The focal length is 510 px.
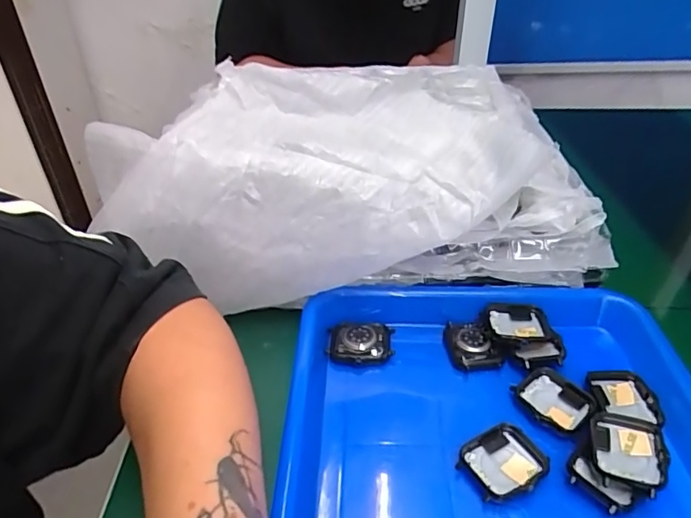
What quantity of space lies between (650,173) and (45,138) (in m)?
1.208

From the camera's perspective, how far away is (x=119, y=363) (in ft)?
0.884

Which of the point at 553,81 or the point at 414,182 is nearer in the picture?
the point at 414,182

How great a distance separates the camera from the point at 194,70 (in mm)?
1302

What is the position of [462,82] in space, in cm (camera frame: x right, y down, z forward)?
(12.2, -18.4, 53.4)

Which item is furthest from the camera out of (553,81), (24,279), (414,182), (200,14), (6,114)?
(553,81)

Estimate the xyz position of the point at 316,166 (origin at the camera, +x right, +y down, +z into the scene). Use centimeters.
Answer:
(-2.0, -6.3, 34.7)

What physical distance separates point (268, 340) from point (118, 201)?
0.148 meters

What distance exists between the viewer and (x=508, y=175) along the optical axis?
0.332 meters

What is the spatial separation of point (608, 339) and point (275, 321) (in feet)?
0.829

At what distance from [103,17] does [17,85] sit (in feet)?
1.170

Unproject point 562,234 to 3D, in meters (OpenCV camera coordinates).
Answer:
(0.156, -0.017, 0.368)

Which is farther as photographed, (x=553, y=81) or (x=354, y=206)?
(x=553, y=81)

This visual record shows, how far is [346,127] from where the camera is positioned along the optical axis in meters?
0.369

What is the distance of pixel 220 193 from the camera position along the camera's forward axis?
349 mm

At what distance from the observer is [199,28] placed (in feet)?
4.018

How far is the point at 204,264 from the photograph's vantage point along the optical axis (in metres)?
0.374

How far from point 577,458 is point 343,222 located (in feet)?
0.666

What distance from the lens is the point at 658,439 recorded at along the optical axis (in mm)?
292

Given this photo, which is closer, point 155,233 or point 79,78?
point 155,233

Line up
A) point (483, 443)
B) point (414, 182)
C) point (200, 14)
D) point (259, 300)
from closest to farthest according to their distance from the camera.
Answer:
point (483, 443) < point (414, 182) < point (259, 300) < point (200, 14)

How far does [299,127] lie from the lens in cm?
36.4

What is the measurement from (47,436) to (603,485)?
0.309m
